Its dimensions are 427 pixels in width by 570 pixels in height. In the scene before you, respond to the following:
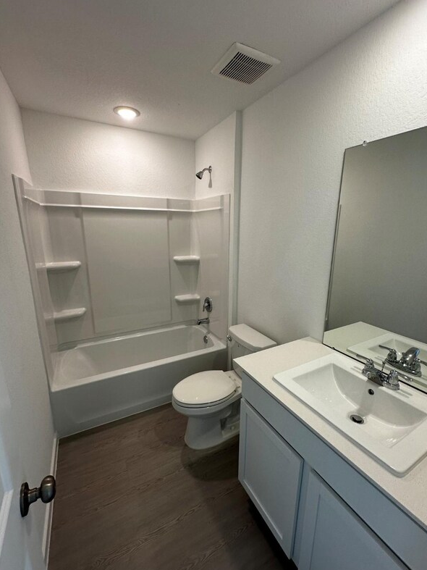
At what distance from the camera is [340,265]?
138 cm

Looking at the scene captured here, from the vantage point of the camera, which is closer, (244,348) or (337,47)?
(337,47)

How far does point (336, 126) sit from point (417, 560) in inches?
66.4

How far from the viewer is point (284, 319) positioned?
5.92 feet

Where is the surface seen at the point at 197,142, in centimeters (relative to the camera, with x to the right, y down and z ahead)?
(-16, -148, 265)

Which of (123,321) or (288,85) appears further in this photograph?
(123,321)

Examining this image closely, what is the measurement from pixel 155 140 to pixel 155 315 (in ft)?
5.91

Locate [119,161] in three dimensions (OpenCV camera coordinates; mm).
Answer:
(-887, -1159, 2422)

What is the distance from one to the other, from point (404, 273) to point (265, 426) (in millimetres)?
943

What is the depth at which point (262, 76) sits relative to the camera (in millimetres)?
1507

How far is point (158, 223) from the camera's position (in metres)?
2.69

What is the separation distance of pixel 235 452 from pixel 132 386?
0.95 meters

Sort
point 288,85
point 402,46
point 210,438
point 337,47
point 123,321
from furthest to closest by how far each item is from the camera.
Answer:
1. point 123,321
2. point 210,438
3. point 288,85
4. point 337,47
5. point 402,46

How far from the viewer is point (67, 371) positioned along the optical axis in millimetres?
2240

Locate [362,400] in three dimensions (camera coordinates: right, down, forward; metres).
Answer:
(0.69, 0.54, 1.16)

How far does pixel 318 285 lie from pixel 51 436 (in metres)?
2.01

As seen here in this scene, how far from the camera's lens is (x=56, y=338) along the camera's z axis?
2383mm

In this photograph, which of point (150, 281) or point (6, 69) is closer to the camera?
point (6, 69)

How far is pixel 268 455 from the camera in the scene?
118 centimetres

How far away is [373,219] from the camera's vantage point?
1.21 metres

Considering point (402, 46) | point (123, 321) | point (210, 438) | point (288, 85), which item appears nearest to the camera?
point (402, 46)

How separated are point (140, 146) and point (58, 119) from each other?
664 mm

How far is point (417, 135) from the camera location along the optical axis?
1032mm
